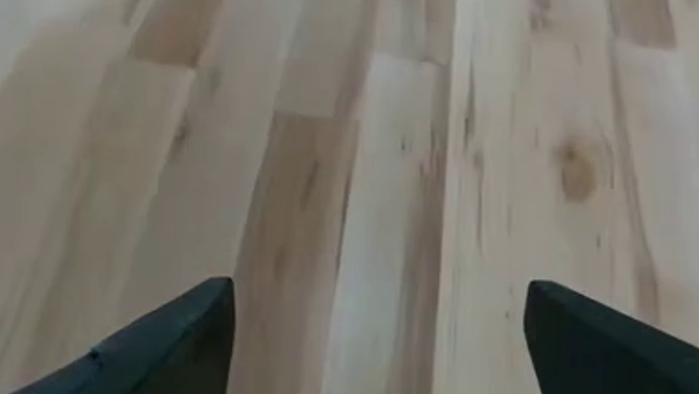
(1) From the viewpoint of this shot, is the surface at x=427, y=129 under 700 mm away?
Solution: yes
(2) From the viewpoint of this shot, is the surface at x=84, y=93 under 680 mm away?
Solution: yes
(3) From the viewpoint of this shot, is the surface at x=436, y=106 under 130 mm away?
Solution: no
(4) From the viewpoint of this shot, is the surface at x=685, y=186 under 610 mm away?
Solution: yes
